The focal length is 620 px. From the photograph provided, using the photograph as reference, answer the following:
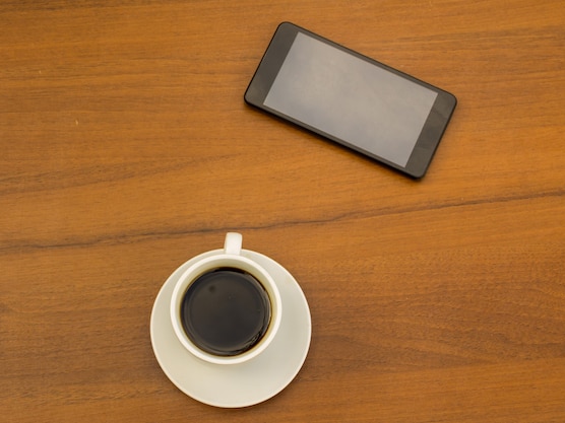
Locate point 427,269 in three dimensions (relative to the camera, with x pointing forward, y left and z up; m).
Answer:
(0.52, -0.12, -0.05)

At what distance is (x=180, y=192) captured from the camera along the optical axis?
534 mm

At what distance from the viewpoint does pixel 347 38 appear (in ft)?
1.91

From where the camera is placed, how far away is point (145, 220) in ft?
1.72

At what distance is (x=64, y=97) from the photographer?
1.82 feet

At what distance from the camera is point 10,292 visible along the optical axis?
508mm

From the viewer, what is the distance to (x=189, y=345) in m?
0.45

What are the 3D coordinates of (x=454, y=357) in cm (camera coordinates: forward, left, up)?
(51, -14, -12)

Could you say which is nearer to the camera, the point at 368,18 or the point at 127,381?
the point at 127,381

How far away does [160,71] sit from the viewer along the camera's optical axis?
567 millimetres

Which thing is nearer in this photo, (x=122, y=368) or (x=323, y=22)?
(x=122, y=368)

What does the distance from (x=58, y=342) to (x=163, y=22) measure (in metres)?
0.30

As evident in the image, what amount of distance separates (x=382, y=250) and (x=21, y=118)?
0.34 metres

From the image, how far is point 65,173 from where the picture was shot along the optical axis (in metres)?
0.54

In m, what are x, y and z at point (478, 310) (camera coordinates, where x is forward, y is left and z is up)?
(0.52, -0.16, -0.08)

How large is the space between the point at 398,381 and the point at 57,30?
1.42ft

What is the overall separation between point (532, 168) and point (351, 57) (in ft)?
0.62

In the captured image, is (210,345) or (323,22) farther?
(323,22)

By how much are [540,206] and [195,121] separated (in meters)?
0.31

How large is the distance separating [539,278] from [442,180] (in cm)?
12

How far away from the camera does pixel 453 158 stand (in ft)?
1.80
